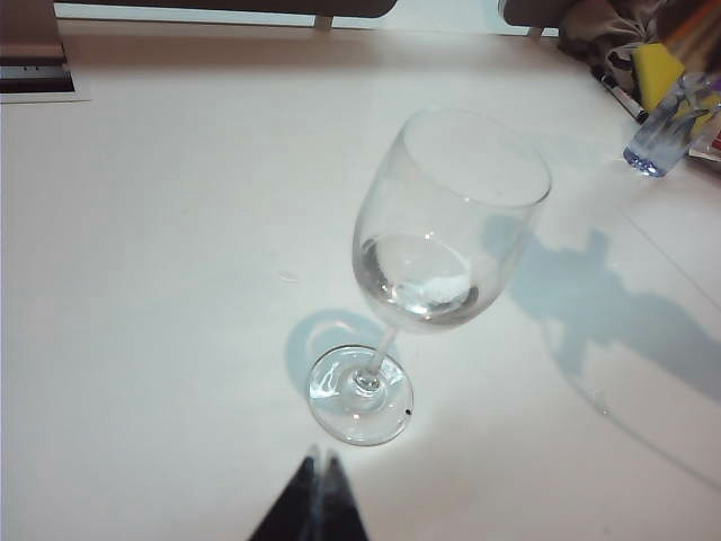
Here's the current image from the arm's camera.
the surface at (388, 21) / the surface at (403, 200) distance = 66.6 cm
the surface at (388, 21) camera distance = 77.1 cm
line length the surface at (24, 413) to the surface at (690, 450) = 45.3 cm
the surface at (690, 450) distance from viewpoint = 39.1 cm
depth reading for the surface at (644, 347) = 45.2 cm
